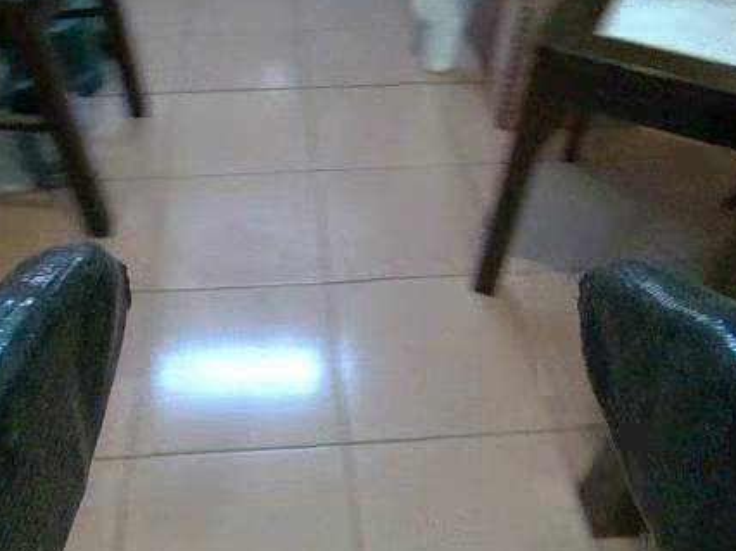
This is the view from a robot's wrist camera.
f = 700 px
(1) In terms of distance to the camera, which is greater: pixel (557,536) or pixel (38,413)? Answer in a sentence.
Solution: Seen from the camera, of pixel (557,536) and pixel (38,413) the further one is pixel (557,536).
(2) Is it more than 29 inches from the camera to pixel (493,38)?
Solution: Yes
(3) Less than 2 inches from the camera: is that where pixel (28,339) is?
Solution: No
(4) Need depth of pixel (201,285) from the camera. Answer in a sentence.
Solution: Along the camera's viewing axis, pixel (201,285) is 41.4 inches out.
(5) What distance separates pixel (168,517) from the camera? Answer in a sentence.
Solution: From the viewpoint of this photo, pixel (168,517) is 32.7 inches away.
(6) What distance separates pixel (458,354) from the camera? Answer in a sentence.
Solution: Seen from the camera, pixel (458,354) lies at a depth of 38.8 inches.
(7) Please compute the straight-line distance between pixel (201,285) and pixel (458,354). Answer in a sentence.
Solution: Measured point to point, pixel (201,285) and pixel (458,354) are 15.5 inches apart.
